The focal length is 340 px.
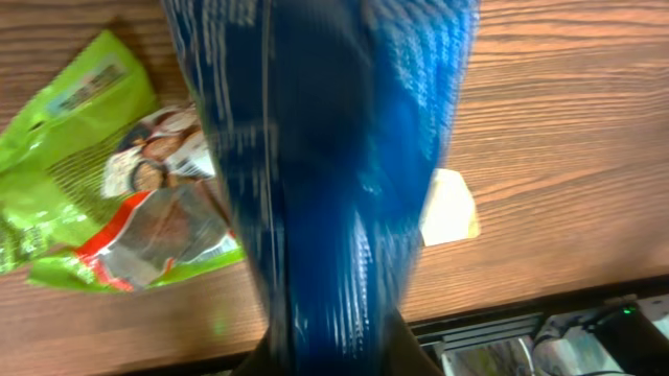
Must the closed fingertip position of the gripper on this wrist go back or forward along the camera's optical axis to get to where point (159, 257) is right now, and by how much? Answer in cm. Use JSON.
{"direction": "forward", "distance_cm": 11.9}

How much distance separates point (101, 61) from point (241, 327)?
288 mm

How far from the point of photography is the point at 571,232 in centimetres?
36.3

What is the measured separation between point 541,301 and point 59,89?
53.1cm

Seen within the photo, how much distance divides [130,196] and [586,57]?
1.028 ft

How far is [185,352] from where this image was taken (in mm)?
378

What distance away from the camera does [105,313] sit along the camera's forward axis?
31.7 cm

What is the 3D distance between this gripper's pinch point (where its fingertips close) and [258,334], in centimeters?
32.4

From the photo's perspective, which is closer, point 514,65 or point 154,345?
point 514,65

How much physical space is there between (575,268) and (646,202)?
0.348 ft

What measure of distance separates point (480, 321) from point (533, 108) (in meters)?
0.288

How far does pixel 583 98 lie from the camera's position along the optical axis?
0.260 meters

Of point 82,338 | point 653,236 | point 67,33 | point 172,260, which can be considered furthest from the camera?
point 653,236

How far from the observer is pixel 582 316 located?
0.421 metres

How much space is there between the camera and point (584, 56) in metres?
0.239

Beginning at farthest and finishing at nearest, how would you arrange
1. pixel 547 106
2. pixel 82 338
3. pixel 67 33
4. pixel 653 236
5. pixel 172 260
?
pixel 653 236 > pixel 82 338 > pixel 547 106 > pixel 172 260 > pixel 67 33

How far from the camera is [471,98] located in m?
0.244

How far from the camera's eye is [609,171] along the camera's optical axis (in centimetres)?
31.5

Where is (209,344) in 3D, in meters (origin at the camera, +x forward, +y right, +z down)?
(0.375, -0.141, 0.173)

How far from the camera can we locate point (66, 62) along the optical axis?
18.7cm

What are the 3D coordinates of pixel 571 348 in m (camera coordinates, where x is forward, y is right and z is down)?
(0.426, 0.298, 0.202)

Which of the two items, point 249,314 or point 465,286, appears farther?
point 465,286

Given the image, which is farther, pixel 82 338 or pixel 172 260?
pixel 82 338

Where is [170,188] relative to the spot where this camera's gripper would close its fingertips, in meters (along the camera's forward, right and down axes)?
(0.097, -0.093, -0.034)

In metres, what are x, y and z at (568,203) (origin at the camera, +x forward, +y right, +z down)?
(0.333, 0.229, 0.014)

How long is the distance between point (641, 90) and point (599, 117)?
3.3 cm

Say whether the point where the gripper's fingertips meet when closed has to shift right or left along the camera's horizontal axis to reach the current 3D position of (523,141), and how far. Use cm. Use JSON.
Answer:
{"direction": "right", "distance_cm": 15.4}
